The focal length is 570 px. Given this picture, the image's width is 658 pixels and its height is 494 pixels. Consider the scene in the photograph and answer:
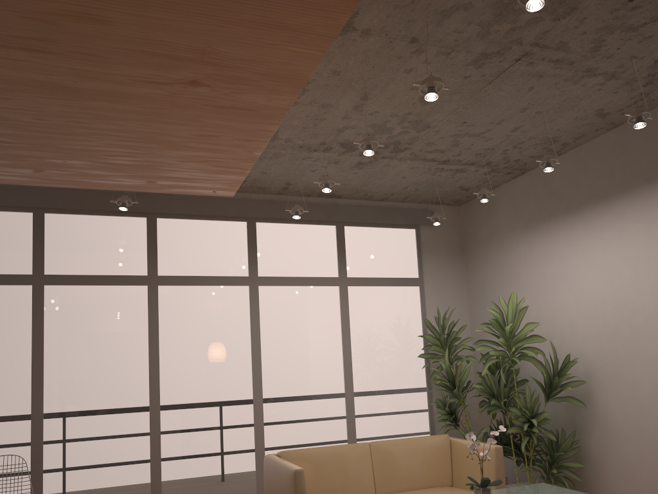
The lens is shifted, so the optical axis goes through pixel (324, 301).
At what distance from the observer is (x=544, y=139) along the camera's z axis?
5.02m

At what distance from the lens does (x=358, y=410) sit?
6202 millimetres

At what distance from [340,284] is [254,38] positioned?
4.45 m

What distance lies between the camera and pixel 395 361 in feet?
21.1

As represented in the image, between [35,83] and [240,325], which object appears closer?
[35,83]

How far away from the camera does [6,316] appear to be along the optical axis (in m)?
5.14

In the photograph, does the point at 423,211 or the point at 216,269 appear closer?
the point at 216,269

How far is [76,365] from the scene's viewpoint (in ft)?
17.4

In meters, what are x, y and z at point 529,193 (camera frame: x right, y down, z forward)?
(2.11, -1.12, 5.85)

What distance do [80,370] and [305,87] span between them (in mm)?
3327

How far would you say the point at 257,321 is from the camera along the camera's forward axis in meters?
5.93

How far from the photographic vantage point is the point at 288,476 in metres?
4.10

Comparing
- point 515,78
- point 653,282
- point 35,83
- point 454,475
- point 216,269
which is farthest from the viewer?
point 216,269

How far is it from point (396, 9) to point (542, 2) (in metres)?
0.98

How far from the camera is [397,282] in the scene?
6.56 m

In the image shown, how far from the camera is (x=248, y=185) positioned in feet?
19.2

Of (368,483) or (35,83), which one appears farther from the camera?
(368,483)

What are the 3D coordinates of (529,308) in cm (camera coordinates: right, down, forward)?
(211, 6, 587)

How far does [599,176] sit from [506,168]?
3.16 ft

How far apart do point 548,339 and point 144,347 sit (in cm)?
397

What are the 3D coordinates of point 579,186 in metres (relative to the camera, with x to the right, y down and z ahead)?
(2.35, -1.06, 5.22)

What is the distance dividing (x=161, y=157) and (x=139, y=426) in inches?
128

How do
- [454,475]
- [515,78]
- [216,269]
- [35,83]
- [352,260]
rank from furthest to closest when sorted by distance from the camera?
1. [352,260]
2. [216,269]
3. [454,475]
4. [515,78]
5. [35,83]
